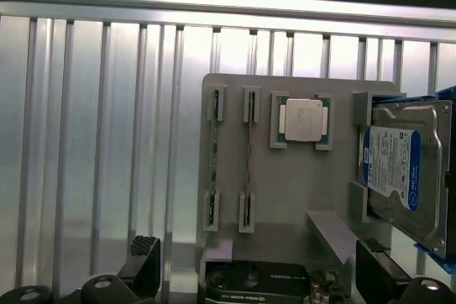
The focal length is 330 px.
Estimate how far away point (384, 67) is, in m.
0.362
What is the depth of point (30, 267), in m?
0.356
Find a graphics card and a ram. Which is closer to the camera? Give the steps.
Graphics card: pixel (259, 275), depth ≈ 30.3 cm
Ram: pixel (214, 160), depth ≈ 34.5 cm
Depths: 30.3 < 34.5
Closer to the camera: graphics card
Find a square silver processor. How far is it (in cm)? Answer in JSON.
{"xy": [301, 118], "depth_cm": 33.8}
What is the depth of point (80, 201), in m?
0.356
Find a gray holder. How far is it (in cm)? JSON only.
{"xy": [309, 194], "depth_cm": 35.2}
